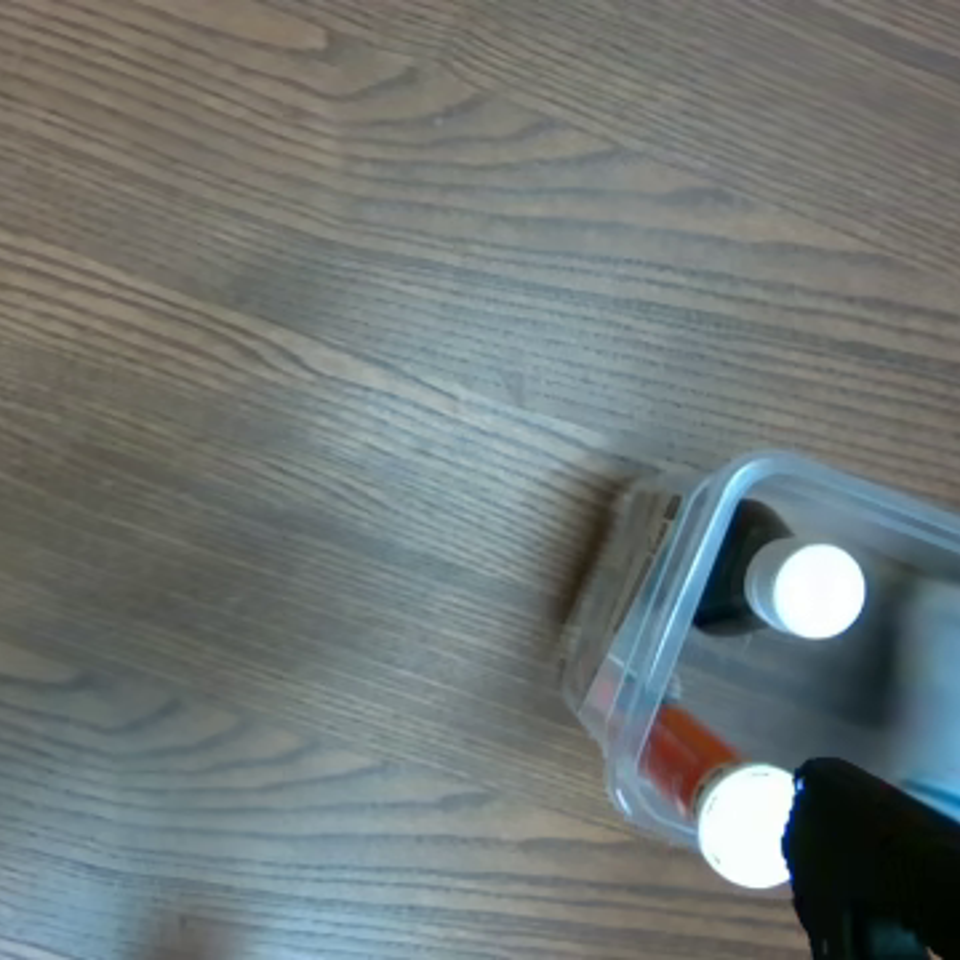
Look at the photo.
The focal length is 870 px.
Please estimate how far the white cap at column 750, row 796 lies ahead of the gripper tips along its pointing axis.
roughly 107 millimeters
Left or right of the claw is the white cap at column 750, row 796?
right
